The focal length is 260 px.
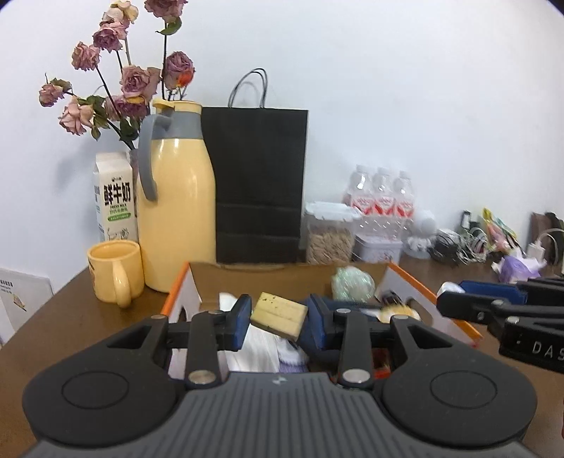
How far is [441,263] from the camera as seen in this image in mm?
621

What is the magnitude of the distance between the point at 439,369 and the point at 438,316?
0.28m

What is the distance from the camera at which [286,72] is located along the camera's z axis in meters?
0.55

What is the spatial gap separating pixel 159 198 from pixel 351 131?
0.48m

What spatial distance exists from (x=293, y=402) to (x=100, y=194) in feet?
1.66

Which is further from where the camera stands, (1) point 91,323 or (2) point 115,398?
(1) point 91,323

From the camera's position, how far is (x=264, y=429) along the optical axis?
0.138 ft

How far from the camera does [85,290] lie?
366 mm

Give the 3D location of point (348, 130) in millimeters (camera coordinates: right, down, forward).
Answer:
(172, -262, 607)

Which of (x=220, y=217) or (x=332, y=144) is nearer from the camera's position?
(x=220, y=217)

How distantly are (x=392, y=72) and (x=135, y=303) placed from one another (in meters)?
0.79

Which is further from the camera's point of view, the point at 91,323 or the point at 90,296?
the point at 90,296

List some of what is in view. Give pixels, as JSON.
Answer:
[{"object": "tilted pale yellow rectangular block", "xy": [279, 313]}]

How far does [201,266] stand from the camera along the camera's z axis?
367 mm

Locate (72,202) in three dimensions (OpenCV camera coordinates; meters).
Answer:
(-0.594, -0.095, 0.579)

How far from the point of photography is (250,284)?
15.23 inches

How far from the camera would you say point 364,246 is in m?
0.56

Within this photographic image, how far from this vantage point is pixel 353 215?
1.685 ft
